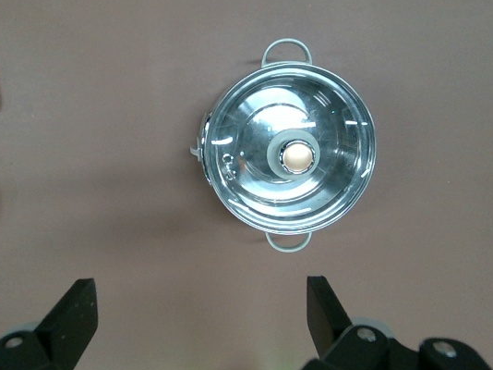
Before I pick it up, is the steel pot wider than 10 cm?
Yes.
